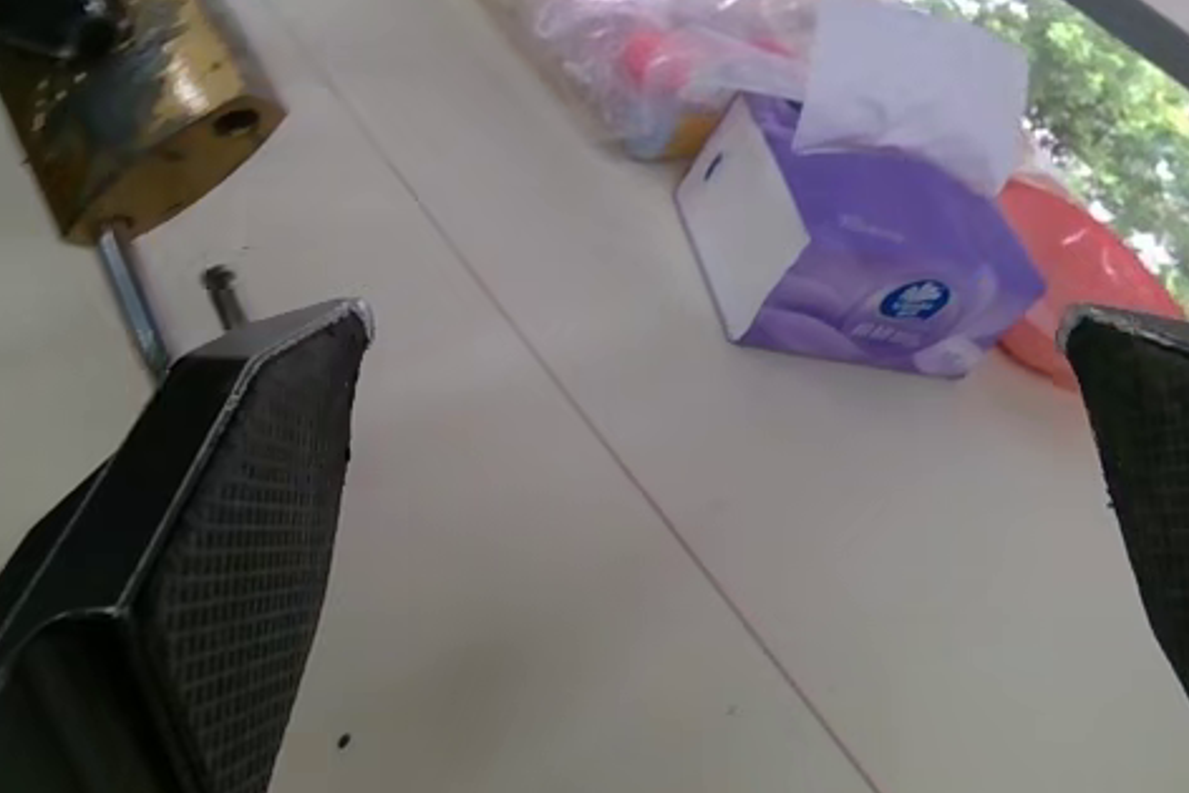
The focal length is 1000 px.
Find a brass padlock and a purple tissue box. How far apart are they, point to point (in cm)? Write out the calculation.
Brass padlock: pixel (144, 86), depth: about 10.6 cm
Purple tissue box: pixel (870, 250), depth: about 39.4 cm
Offset in the image plane: about 16.9 cm
Depth offset = 39.4 - 10.6 = 28.8 cm
Total distance = sqrt(offset in the image plane^2 + depth offset^2) = sqrt(16.9^2 + 28.8^2) = 33.4 cm
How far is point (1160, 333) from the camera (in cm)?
8.5
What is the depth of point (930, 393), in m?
0.452
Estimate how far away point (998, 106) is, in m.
0.455
